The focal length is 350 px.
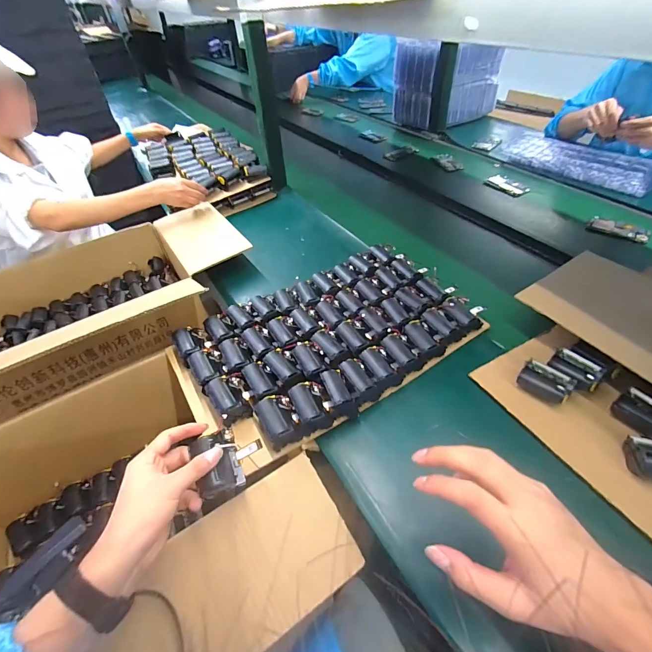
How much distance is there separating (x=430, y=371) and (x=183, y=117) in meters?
1.75

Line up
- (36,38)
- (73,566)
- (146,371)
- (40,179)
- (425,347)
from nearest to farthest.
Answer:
(73,566)
(425,347)
(146,371)
(40,179)
(36,38)

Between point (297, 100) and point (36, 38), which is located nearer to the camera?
point (36, 38)

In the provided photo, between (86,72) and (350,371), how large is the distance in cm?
138.2

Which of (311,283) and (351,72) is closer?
(311,283)

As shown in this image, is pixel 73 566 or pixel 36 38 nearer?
pixel 73 566

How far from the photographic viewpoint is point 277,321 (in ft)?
2.06

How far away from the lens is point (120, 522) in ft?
1.12

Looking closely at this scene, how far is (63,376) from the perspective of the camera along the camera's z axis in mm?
709

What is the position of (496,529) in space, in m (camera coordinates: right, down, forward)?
(0.121, 0.144, 0.247)

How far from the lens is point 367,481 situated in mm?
504

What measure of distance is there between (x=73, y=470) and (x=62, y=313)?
0.39 meters

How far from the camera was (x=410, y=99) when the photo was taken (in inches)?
52.82

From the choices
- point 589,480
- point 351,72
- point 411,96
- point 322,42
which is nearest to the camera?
point 589,480

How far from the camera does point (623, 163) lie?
40.52 inches

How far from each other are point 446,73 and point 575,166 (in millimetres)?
539

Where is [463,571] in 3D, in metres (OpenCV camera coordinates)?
(0.103, 0.185, 0.262)

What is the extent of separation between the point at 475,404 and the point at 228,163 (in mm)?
989

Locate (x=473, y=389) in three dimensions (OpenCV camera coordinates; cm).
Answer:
(23.3, 10.1, 55.1)

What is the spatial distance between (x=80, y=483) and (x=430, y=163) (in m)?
1.33

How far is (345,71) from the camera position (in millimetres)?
1759

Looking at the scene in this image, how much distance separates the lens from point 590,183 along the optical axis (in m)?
1.00

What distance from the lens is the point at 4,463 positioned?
621 mm
